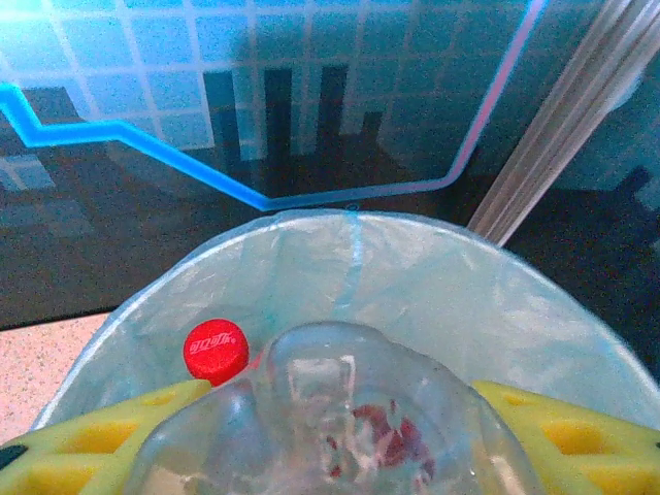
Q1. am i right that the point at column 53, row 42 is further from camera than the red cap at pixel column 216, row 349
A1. Yes.

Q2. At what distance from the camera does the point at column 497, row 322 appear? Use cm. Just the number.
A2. 21.8

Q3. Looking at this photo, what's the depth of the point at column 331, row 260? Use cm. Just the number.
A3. 22.1

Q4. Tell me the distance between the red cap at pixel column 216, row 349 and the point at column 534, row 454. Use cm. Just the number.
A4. 15.6

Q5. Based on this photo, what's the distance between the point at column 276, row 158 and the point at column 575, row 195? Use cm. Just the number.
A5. 30.0

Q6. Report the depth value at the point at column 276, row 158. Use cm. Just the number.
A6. 35.9

